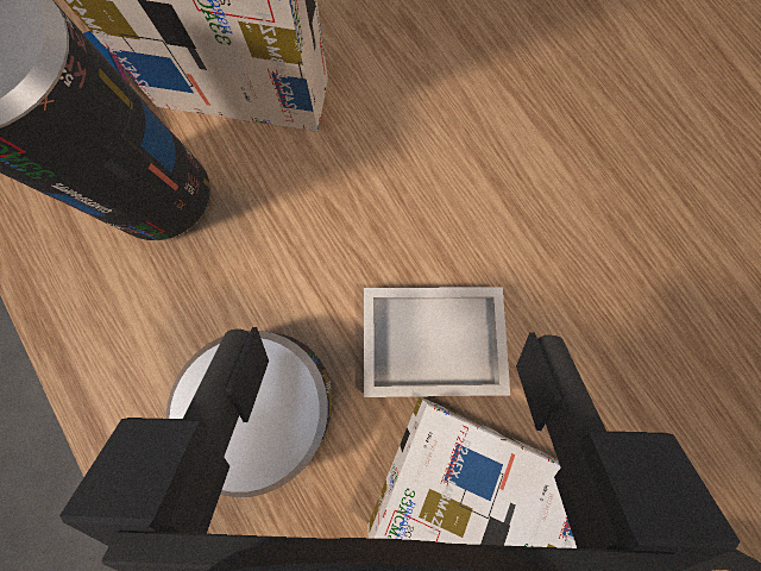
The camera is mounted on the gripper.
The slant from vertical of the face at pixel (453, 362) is 90°.
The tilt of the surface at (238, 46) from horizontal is 90°.
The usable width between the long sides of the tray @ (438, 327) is 2 inches.
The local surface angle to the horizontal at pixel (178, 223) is 90°.
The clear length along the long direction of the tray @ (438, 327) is 3 inches.
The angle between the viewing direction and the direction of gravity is 10°.
